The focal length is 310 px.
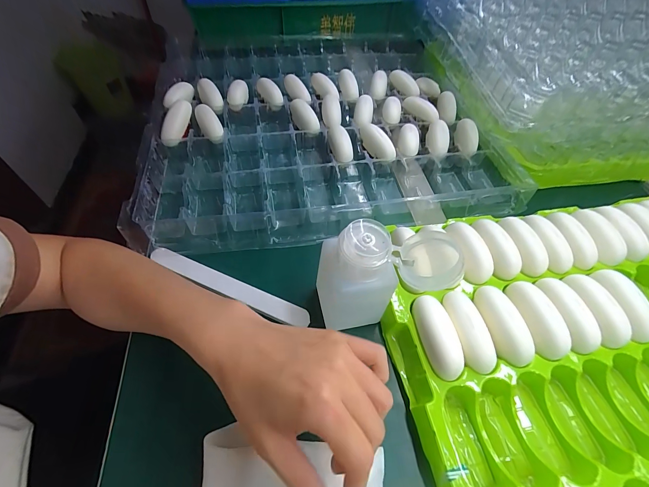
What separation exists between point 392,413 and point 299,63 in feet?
1.760

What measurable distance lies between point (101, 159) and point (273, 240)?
5.251 feet

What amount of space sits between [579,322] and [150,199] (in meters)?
0.439

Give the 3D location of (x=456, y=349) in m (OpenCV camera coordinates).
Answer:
(0.101, 0.081, 0.235)

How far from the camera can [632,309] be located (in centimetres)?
27.5

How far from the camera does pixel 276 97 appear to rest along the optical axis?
440mm

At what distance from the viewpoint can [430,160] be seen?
0.401m

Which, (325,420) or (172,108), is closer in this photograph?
(325,420)

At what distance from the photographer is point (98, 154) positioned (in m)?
1.484

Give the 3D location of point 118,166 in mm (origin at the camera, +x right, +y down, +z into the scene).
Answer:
(-1008, -377, 1498)

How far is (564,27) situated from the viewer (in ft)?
1.321

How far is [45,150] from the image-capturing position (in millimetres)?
1275

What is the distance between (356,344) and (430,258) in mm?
79

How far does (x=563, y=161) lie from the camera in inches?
15.56

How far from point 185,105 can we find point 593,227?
50.3 cm

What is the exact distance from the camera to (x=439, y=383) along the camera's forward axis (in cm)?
23.5

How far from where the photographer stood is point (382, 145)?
39.1cm

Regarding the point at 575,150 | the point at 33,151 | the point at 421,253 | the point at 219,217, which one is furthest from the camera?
the point at 33,151

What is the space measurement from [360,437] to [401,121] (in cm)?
40.6

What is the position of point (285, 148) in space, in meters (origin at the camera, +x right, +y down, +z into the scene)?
(-0.054, -0.129, 0.419)

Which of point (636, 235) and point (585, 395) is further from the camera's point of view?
point (636, 235)

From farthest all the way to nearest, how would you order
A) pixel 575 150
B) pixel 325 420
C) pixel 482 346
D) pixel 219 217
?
pixel 575 150
pixel 219 217
pixel 482 346
pixel 325 420

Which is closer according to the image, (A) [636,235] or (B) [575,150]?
(A) [636,235]
